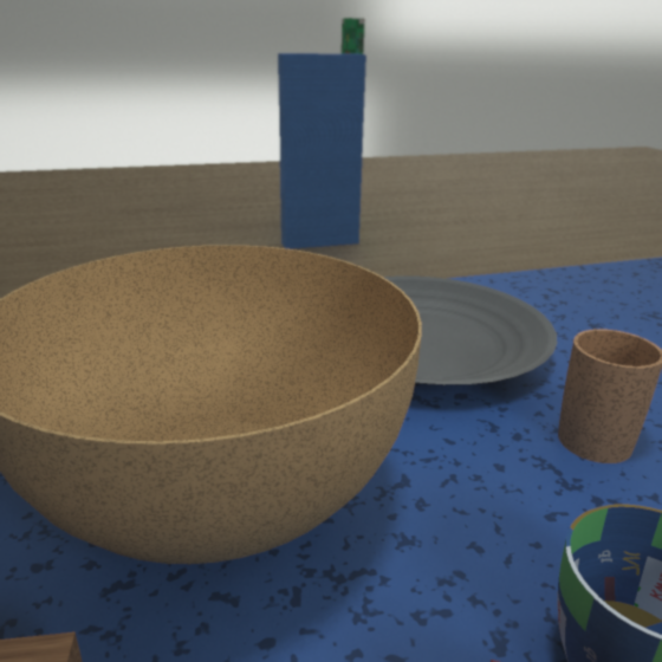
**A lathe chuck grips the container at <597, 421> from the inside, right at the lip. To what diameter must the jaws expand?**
4.1 cm.

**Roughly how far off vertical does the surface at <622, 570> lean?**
11 deg.

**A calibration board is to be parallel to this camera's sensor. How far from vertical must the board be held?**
26 deg.

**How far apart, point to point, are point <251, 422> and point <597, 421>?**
19.0 cm.

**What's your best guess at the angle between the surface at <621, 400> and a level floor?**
89 deg.

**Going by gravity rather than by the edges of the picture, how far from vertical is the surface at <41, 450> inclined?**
1 deg.

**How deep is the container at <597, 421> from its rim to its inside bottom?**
5.9 cm.

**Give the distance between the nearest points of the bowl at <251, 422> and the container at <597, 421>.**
10.1 cm.

